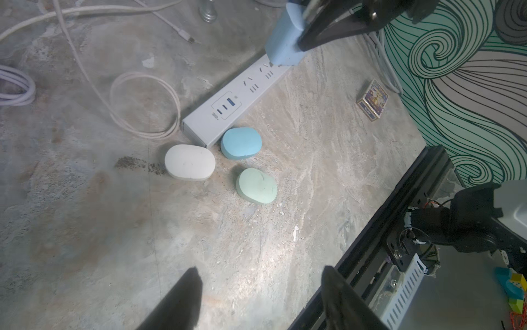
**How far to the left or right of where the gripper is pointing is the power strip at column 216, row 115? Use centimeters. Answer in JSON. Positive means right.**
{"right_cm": -5.8}

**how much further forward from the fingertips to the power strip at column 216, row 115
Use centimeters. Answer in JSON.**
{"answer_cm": 18.9}

